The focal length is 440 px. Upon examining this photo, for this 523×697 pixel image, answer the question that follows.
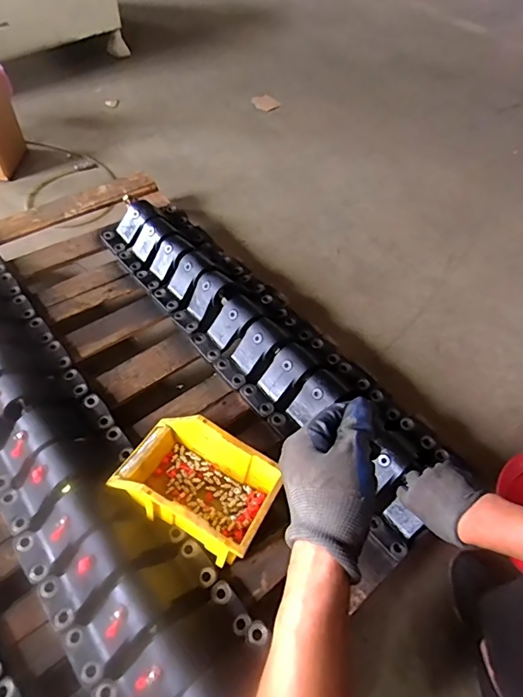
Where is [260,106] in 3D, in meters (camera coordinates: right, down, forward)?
(-0.004, -0.988, 1.801)

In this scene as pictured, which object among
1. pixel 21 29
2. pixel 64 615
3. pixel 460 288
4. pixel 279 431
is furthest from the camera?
pixel 21 29

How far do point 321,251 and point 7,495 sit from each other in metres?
1.010

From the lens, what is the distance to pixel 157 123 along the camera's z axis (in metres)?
1.633

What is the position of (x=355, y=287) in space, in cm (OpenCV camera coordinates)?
(26.9, -17.5, 126.5)

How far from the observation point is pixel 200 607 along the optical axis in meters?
0.649

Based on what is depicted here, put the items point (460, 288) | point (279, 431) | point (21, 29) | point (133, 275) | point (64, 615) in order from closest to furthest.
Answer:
point (64, 615) < point (279, 431) < point (133, 275) < point (460, 288) < point (21, 29)

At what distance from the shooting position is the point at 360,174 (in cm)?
166.8

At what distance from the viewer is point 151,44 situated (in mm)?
1976

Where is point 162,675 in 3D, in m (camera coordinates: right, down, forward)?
(-0.125, 0.411, 0.554)

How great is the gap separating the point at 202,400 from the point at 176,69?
167.8 centimetres

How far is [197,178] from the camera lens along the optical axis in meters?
1.594

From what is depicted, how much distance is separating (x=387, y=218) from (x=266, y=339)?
913mm

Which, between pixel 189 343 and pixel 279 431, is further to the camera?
pixel 189 343

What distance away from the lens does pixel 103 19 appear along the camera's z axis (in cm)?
183.7

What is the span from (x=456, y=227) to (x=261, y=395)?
91.6 cm

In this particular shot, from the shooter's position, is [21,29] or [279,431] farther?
[21,29]

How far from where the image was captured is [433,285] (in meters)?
1.277

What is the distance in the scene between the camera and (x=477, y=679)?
734 millimetres

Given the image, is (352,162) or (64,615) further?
(352,162)

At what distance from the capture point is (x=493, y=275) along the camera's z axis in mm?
1292

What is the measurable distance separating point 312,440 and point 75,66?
224.6cm

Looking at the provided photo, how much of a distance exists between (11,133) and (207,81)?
0.794 m
